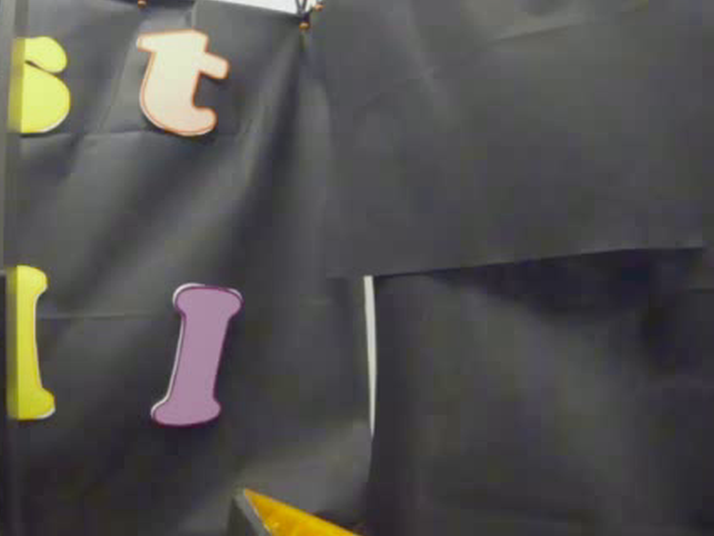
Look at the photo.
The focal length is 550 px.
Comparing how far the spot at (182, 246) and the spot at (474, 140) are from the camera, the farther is the spot at (182, 246).
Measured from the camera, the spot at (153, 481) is thirty-five inches away.
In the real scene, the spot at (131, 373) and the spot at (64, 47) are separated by thirty inches, point to point.
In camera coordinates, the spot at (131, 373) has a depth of thirty-four inches.
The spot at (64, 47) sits thirty-six inches from the camera.
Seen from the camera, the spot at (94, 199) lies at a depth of thirty-four inches.
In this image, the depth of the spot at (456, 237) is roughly thirty-three inches.
